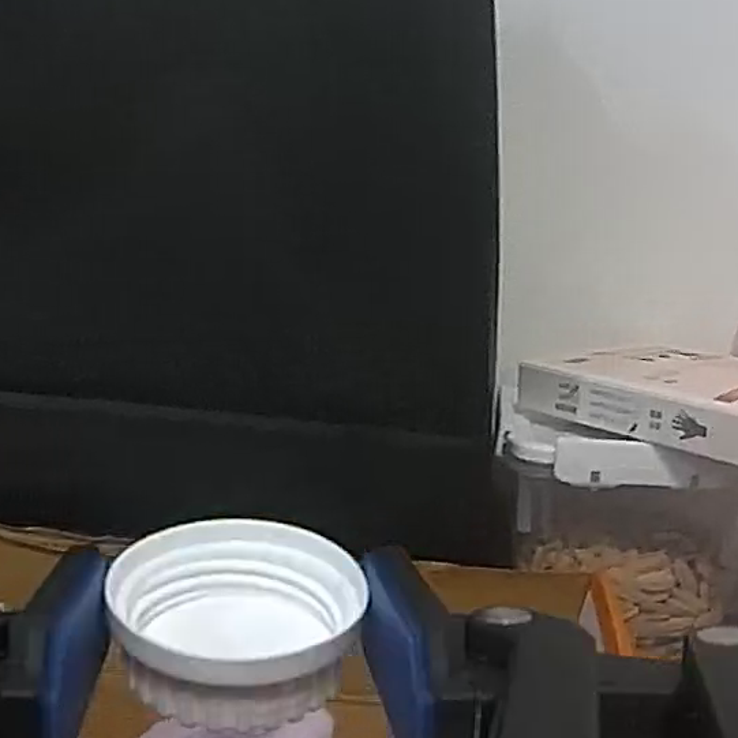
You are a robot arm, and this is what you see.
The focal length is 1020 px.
Reading the photo right to left like a line of Arabic text, do you come to the ribbed white plastic lid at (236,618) before or after the photo's centre? after
Poking the ribbed white plastic lid so it moves away from the image's vertical centre line: left or right side? right
